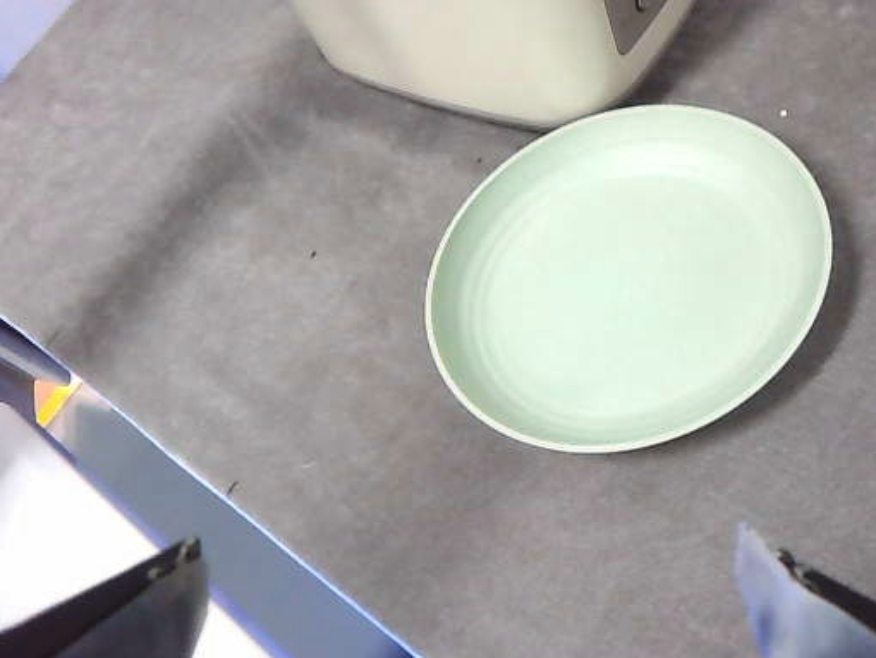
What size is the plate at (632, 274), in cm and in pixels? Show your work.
True size ≈ 19.5 cm
Edges: (440, 372), (815, 185)
Size in the image = √((815 − 440)² + (372 − 185)²) = 419 px
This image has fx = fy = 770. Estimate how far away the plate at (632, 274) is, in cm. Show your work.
Distance = focal length × true size ÷ size in the image = 770 × 19.5 ÷ 419 = 35.8 cm
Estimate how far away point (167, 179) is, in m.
0.58
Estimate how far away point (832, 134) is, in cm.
39.3
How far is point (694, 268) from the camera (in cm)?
38.5
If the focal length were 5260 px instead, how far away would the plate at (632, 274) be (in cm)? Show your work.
Distance = focal length × true size ÷ size in the image = 5260 × 19.5 ÷ 419 = 244.8 cm
